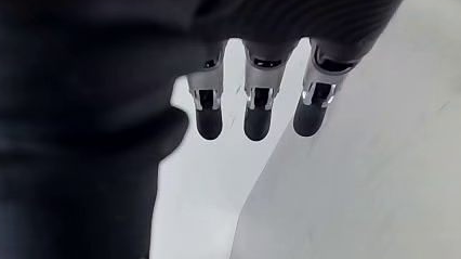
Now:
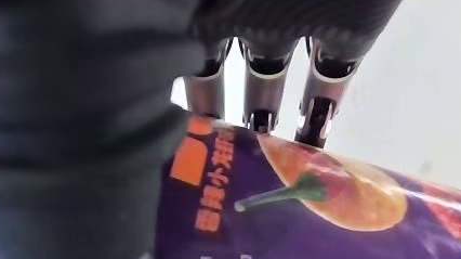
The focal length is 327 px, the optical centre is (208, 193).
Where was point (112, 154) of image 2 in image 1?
on the gripper
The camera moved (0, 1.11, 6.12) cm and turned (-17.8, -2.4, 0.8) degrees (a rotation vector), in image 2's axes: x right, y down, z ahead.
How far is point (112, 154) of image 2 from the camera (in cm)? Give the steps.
Match in image 1: it moves with the camera, so can't triangulate
Depth by eye ≈ 5.3 cm
